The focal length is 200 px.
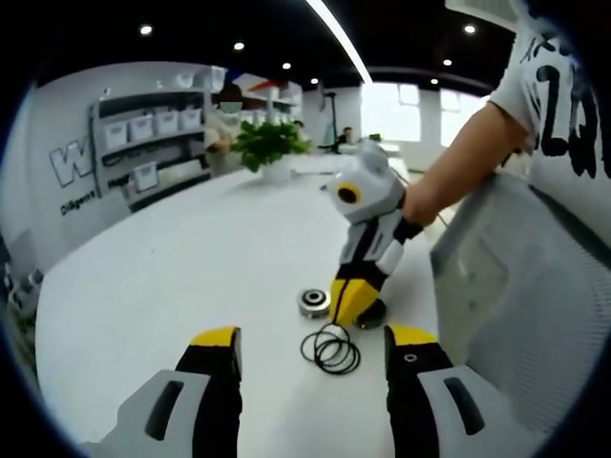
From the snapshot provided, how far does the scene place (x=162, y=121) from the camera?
1505 mm

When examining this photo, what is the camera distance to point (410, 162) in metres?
4.451

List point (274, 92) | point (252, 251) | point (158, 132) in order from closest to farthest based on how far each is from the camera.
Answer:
point (252, 251), point (158, 132), point (274, 92)

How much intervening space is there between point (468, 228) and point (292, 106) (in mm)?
4796

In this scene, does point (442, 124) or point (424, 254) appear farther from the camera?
point (442, 124)

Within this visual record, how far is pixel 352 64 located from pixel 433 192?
529.5 cm

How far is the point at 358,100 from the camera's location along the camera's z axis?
4.253 m

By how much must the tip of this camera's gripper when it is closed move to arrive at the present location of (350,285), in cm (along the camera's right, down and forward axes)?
(3.7, -0.8, 7.9)

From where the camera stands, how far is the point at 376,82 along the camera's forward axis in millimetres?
3892

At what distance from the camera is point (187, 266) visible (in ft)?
1.141

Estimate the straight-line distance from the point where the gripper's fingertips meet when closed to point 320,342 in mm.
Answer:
111

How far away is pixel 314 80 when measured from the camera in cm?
416.2

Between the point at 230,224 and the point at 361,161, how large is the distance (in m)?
0.411

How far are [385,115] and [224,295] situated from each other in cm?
535.2

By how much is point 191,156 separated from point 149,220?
235.1cm

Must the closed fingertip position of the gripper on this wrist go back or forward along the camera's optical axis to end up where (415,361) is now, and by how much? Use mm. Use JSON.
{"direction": "back", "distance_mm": 50}

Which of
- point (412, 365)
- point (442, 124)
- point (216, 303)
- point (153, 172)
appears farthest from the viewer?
point (442, 124)

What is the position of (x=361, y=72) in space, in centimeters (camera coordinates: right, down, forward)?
(119.0, -372.6, 346.4)

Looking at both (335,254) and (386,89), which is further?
(386,89)

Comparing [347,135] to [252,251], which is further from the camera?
[347,135]

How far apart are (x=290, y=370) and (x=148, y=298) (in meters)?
0.278

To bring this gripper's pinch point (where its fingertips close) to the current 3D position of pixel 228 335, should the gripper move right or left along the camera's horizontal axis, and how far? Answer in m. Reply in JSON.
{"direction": "left", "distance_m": 0.046}

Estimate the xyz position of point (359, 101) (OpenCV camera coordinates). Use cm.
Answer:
(126.7, -339.0, 425.4)

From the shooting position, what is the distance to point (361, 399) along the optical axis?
0.459ft

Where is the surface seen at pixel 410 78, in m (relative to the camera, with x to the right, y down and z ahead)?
(2.560, -3.946, 3.510)

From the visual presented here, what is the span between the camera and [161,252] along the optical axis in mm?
399

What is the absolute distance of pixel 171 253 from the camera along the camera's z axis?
396 mm
